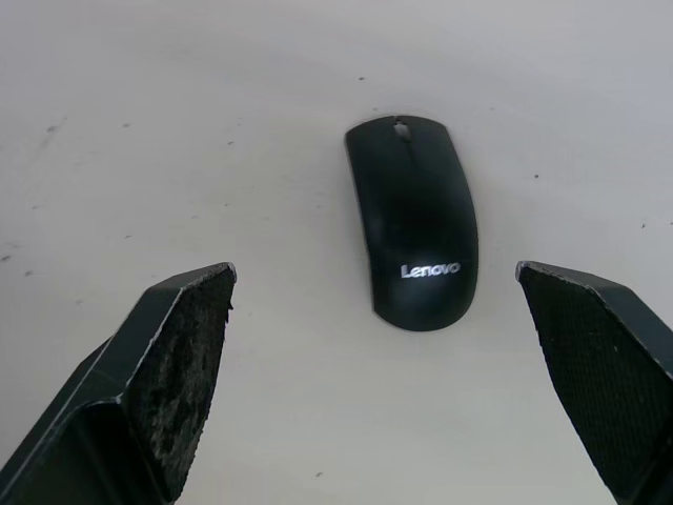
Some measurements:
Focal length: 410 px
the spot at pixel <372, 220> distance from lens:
18.3 cm.
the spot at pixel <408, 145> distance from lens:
19.7 cm.
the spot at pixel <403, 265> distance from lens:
17.8 cm.
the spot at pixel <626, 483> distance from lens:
6.5 cm.
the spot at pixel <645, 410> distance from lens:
6.1 cm.
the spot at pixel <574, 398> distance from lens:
7.8 cm.
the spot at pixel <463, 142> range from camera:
22.0 cm.
